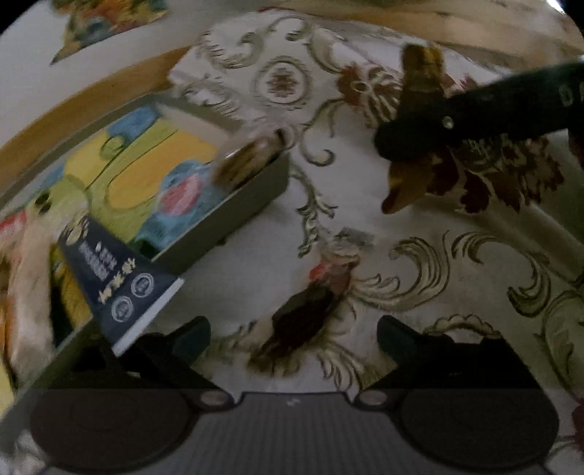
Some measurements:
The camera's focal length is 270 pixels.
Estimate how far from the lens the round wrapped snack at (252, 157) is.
0.15 m
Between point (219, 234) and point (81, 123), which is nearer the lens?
Point (219, 234)
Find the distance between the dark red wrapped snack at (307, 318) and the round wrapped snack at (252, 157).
0.10 m
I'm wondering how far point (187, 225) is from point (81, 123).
0.31 m
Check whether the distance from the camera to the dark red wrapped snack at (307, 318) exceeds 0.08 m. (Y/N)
Y
